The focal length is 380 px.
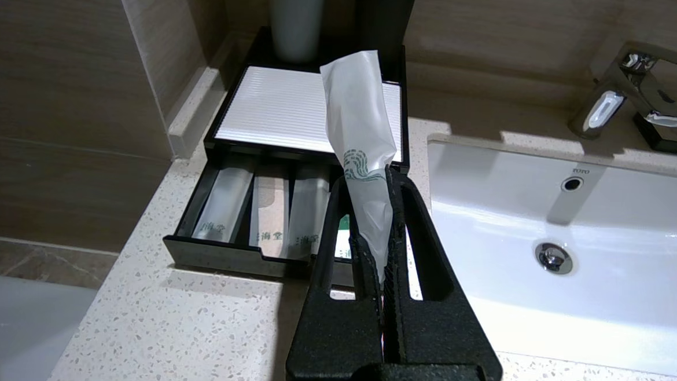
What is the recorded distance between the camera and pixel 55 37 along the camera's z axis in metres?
0.354

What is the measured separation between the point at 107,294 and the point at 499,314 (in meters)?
0.476

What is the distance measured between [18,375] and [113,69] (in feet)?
1.432

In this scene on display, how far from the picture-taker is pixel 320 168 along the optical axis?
41.6 cm

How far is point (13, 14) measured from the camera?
34.2 cm

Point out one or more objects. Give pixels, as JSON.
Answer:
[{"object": "pouch", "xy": [356, 122]}]

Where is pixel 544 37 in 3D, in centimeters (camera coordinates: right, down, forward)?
(30.3, -22.4, 55.6)

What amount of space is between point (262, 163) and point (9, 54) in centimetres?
26.2

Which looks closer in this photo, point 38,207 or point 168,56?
point 168,56

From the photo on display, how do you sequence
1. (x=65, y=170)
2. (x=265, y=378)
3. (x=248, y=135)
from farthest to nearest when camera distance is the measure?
(x=65, y=170) → (x=248, y=135) → (x=265, y=378)

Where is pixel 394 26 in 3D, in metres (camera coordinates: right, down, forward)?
(0.072, -0.208, 0.486)

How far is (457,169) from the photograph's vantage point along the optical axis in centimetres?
58.3

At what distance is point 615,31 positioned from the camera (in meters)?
0.540

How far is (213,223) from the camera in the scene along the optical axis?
1.203 ft

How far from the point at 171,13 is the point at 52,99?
6.22 inches

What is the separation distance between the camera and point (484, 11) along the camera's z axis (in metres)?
0.541

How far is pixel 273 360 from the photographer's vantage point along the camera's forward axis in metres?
0.316

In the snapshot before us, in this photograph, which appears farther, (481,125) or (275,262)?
(481,125)
